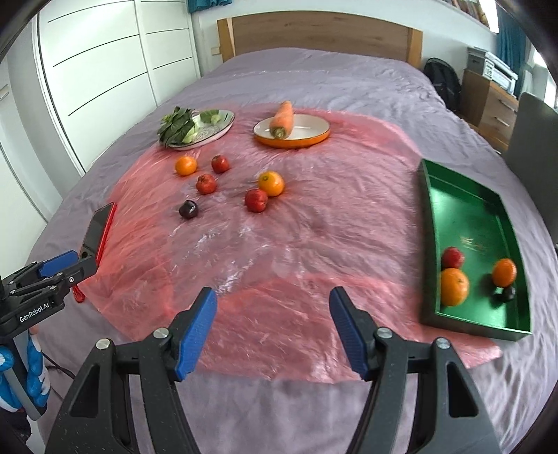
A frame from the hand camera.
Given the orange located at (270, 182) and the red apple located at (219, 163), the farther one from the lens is the red apple.
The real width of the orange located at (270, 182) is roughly 3.9 cm.
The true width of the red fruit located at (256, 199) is 3.1 cm.
